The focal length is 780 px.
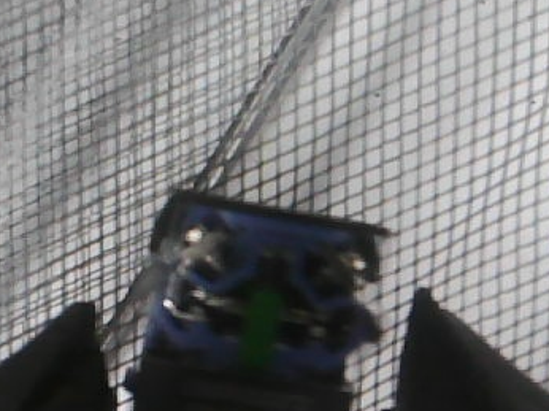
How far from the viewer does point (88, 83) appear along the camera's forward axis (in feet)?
0.748

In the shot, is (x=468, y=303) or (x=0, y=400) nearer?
(x=0, y=400)

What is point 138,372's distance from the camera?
0.118 meters

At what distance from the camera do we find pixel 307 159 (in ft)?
0.763

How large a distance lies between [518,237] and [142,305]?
11.4cm

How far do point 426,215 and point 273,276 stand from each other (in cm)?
12.7

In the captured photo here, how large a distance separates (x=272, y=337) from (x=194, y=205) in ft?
0.074

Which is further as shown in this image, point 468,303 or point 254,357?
point 468,303

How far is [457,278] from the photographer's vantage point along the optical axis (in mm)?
234

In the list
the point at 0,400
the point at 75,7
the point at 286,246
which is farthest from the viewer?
the point at 75,7

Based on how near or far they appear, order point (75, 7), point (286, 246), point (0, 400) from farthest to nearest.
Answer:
point (75, 7), point (286, 246), point (0, 400)

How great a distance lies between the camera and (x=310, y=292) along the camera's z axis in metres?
0.115

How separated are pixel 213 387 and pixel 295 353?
1.3 cm

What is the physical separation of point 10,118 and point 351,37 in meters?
0.104

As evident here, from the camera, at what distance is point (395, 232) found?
233 millimetres

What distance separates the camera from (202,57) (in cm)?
23.1

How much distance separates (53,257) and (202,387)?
0.129 metres

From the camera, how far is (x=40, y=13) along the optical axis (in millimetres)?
227

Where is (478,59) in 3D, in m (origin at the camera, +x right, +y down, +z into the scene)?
(0.061, -0.044, 0.233)

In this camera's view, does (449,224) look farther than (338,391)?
Yes

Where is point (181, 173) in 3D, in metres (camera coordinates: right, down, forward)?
(-0.028, -0.010, 0.232)

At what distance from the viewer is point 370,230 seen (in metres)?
0.117

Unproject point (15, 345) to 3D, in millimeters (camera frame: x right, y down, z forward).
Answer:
(-77, 42, 233)
